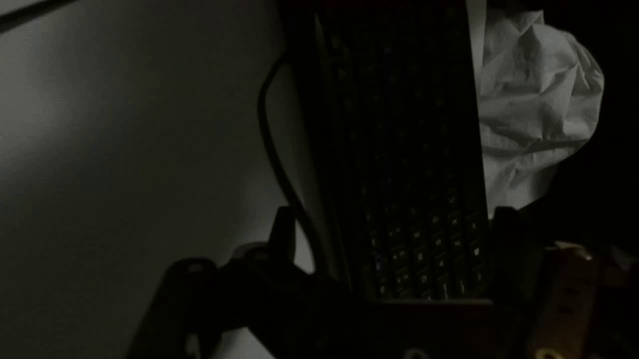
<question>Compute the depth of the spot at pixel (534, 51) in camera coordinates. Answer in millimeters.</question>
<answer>It's about 529 mm away.</answer>
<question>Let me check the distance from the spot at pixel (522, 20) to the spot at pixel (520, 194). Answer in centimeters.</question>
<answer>Somewhere around 31.6 cm.</answer>
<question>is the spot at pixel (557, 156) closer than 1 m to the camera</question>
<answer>Yes.</answer>
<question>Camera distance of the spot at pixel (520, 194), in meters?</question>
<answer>Maybe 0.682 m.</answer>
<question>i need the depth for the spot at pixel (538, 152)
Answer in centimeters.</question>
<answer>Close to 63.9 cm.</answer>
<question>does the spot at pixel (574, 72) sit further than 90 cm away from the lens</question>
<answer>No.</answer>
